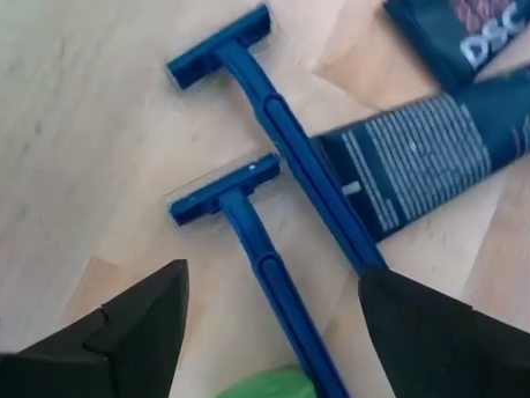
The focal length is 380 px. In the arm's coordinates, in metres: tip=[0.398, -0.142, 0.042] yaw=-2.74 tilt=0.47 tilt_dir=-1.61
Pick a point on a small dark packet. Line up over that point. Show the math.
Small dark packet: at (463, 34)
Spot straight below the gripper: (264, 273)
Offset right in the picture: about 0.076 m
Offset up in the picture: about 0.086 m
Picture right, in the arm's axes = (cos(yaw), sin(yaw)) = (cos(-2.74), sin(-2.74)) = (-0.920, -0.391)
Picture up, in the arm's axes = (-sin(yaw), cos(yaw)) = (0.391, -0.920)
Move = offset right * picture right + offset up * picture up = 0.076 * (-0.920, -0.391) + 0.086 * (0.391, -0.920) = (-0.036, -0.109) m
Target = tip + move = (0.398, -0.142) + (-0.036, -0.109) = (0.362, -0.251) m
Distance to move = sqrt((-0.036)^2 + (-0.109)^2) = 0.115 m
Already lined up (within 0.02 m)? 0.115 >= 0.02, so no
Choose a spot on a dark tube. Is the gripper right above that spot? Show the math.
Dark tube: at (447, 132)
Spot straight below the gripper: (264, 273)
Offset right in the picture: about 0.062 m
Offset up in the picture: about 0.047 m
Picture right, in the arm's axes = (cos(yaw), sin(yaw)) = (cos(-2.74), sin(-2.74)) = (-0.920, -0.391)
Picture up, in the arm's axes = (-sin(yaw), cos(yaw)) = (0.391, -0.920)
Move = offset right * picture right + offset up * picture up = 0.062 * (-0.920, -0.391) + 0.047 * (0.391, -0.920) = (-0.039, -0.067) m
Target = tip + move = (0.398, -0.142) + (-0.039, -0.067) = (0.359, -0.209) m
Distance to move = sqrt((-0.039)^2 + (-0.067)^2) = 0.078 m
Lined up (within 0.02 m)? 0.078 >= 0.02, so no
